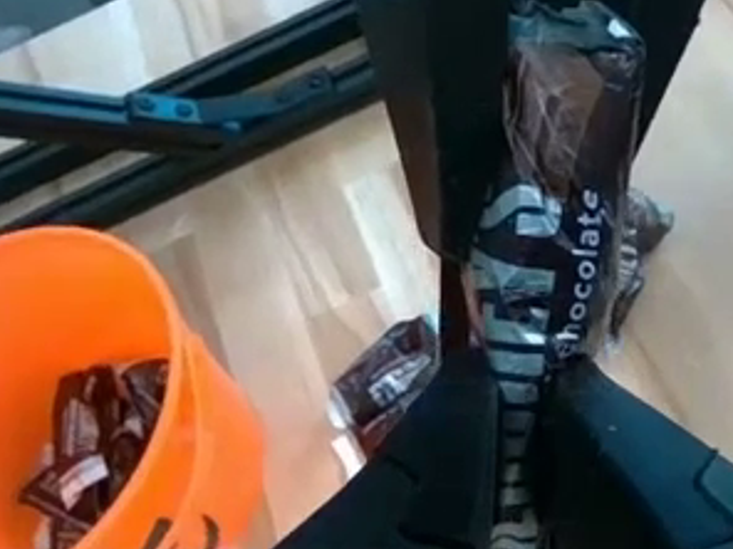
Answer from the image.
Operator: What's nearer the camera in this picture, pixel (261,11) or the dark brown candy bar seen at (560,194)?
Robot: dark brown candy bar seen at (560,194)
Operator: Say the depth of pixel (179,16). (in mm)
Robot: 554
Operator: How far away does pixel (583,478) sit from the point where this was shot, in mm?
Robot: 80
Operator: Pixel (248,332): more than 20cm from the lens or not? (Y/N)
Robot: Y
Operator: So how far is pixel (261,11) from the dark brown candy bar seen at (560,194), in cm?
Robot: 47.5
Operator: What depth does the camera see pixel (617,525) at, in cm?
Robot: 7.0
